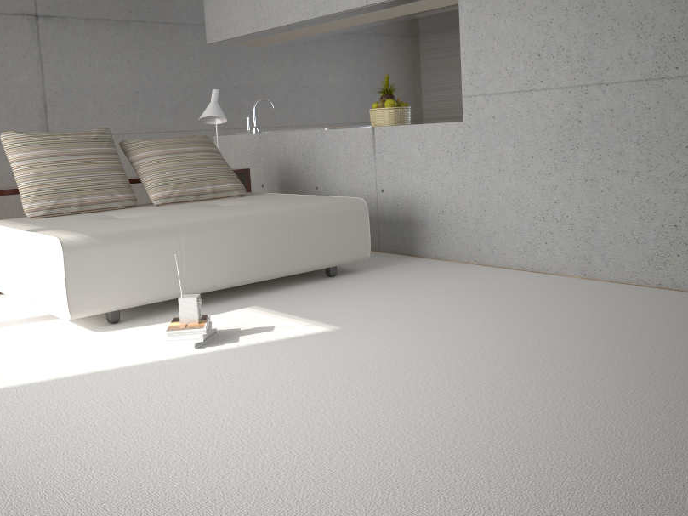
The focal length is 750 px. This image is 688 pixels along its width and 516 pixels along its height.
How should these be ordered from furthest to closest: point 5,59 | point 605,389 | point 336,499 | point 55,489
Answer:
point 5,59 → point 605,389 → point 55,489 → point 336,499

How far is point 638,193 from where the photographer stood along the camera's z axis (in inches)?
170

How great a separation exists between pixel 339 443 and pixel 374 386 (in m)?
0.53

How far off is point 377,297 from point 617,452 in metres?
2.32

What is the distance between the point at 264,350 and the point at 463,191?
2371 mm

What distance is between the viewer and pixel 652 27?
410 centimetres

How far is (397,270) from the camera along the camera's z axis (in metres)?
5.27

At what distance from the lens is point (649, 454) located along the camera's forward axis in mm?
2240

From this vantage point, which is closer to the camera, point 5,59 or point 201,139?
point 201,139

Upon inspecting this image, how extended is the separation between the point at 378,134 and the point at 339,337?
2659 mm

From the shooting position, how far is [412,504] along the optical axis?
2.03 metres

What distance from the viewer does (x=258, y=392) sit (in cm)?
296

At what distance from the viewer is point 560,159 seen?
4685mm

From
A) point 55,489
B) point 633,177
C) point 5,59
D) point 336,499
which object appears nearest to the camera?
point 336,499

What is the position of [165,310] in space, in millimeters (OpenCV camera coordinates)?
(-1048, 307, 4446)

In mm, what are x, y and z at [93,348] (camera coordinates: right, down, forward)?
(-1220, 442, 3714)

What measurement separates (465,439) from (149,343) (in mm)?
1897

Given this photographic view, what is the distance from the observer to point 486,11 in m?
4.93

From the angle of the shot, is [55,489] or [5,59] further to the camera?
[5,59]

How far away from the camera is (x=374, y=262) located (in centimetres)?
566

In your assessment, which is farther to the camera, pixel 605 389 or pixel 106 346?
pixel 106 346

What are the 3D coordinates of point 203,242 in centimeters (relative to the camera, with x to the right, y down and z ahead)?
(-82, -9, 440)

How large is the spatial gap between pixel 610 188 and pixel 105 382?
3.03m
